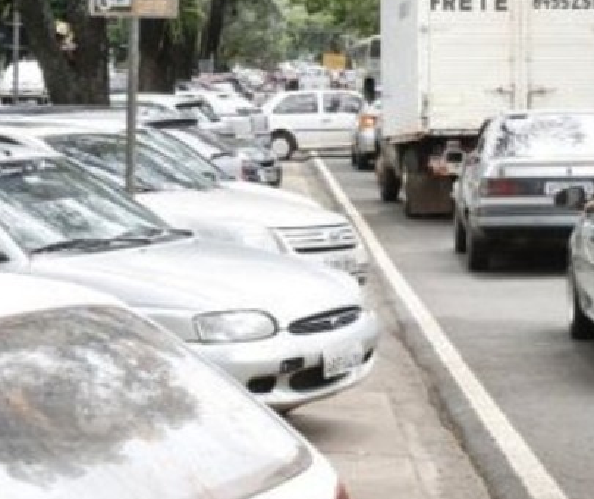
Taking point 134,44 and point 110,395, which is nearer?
point 110,395

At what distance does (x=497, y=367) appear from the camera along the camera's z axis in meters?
12.2

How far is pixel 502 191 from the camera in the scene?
17586 mm

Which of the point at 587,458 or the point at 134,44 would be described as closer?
the point at 587,458

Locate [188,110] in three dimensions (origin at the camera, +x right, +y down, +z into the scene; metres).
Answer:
(-1.39, -1.77, 23.85)

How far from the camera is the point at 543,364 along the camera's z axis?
12.3 metres

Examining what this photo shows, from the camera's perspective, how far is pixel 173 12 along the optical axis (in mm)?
10818

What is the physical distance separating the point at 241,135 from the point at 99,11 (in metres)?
18.4

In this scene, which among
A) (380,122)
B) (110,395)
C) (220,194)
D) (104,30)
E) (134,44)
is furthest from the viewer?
(380,122)

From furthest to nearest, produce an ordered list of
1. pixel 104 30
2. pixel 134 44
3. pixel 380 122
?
pixel 380 122 → pixel 104 30 → pixel 134 44

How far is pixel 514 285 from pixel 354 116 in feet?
80.4

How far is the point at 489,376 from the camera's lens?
11.9 m

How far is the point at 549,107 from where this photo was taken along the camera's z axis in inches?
910

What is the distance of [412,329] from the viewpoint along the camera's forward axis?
14.2 metres

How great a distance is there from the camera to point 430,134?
23358mm

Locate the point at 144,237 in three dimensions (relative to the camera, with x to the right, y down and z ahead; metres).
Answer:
(-0.78, -0.06, 9.55)

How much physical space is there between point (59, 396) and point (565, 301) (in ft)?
39.9

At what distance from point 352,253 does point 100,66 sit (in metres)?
9.04

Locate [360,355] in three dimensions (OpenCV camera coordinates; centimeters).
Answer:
(31, 53, 937)

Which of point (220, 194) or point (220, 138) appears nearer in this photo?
point (220, 194)

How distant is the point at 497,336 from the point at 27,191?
5.36 m

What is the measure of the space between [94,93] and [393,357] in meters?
10.0

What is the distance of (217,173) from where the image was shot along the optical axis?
1508 centimetres
